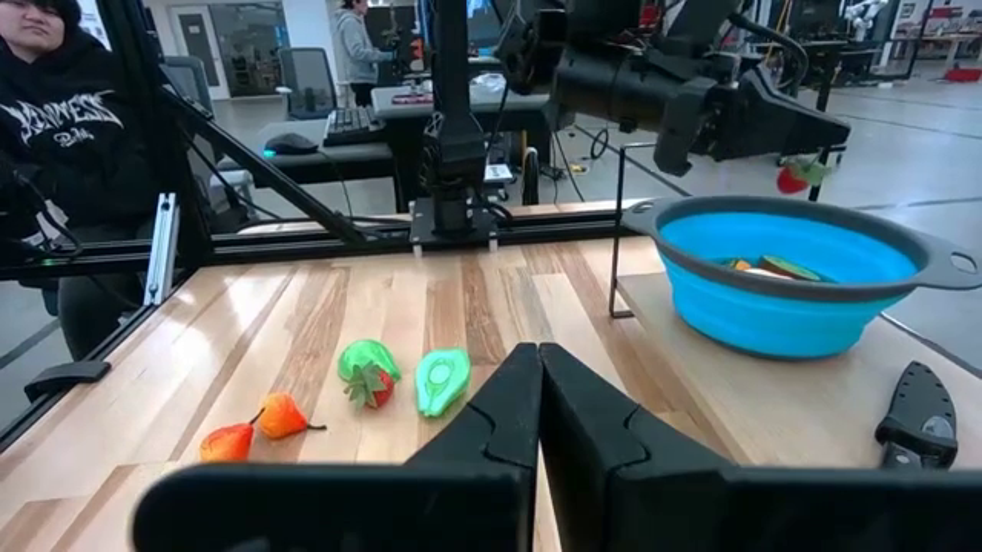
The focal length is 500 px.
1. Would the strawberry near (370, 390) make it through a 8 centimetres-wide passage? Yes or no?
yes
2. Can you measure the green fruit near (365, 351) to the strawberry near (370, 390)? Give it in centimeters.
5.2 centimetres
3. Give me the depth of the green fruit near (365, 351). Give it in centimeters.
44.7 centimetres
